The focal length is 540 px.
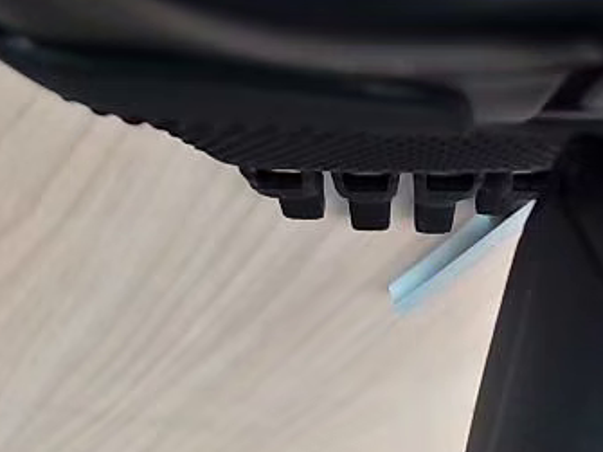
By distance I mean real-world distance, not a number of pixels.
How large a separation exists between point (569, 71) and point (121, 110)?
0.165ft

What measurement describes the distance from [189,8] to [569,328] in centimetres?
4.6

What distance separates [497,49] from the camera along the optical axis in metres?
0.046

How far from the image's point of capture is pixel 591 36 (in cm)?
4.3

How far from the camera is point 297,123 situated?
0.215 feet

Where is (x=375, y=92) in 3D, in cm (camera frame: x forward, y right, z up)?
(5.5, 0.8, 1.3)

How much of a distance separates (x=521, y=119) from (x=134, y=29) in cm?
3.9

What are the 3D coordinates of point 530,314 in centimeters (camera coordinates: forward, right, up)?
(5.5, 2.5, -1.0)

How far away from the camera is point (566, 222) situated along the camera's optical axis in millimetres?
53

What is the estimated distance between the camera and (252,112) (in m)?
0.065

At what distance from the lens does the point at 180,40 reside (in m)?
0.055

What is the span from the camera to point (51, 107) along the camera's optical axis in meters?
0.176

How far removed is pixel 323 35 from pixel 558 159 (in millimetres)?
30

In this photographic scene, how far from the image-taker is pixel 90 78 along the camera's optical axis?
0.063 meters

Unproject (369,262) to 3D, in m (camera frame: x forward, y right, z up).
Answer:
(0.247, 0.032, -0.017)

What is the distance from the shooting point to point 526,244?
6.0 centimetres
